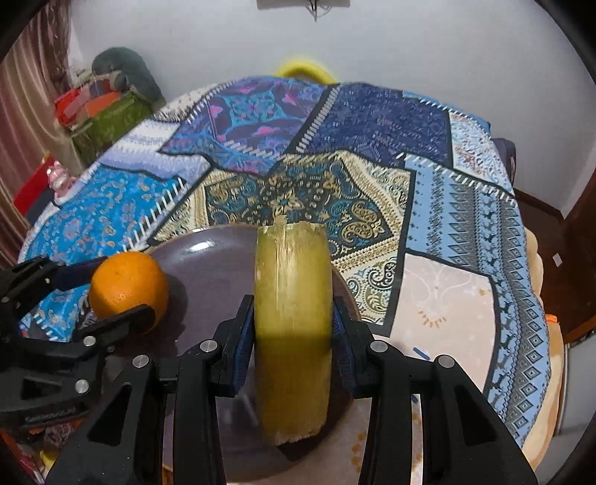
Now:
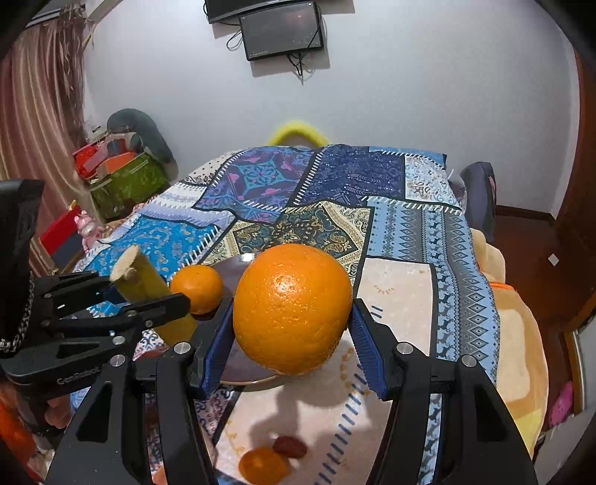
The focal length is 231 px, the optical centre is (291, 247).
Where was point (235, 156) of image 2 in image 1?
[222, 86]
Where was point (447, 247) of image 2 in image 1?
[503, 251]
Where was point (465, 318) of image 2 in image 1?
[520, 371]
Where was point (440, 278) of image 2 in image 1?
[502, 307]
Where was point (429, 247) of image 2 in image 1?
[484, 247]
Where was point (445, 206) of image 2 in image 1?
[501, 191]
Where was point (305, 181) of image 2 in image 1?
[314, 121]
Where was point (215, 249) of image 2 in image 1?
[175, 214]
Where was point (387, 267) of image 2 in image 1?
[437, 277]
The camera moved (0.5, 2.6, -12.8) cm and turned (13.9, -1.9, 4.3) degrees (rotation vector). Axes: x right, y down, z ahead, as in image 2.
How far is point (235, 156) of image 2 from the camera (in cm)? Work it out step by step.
In image 1: (222, 86)
Lens distortion: too large to triangulate
Depth by eye ≈ 53.3 cm
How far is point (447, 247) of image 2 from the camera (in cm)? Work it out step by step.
In image 1: (503, 251)
Lens distortion: too large to triangulate
Depth by eye ≈ 28.9 cm
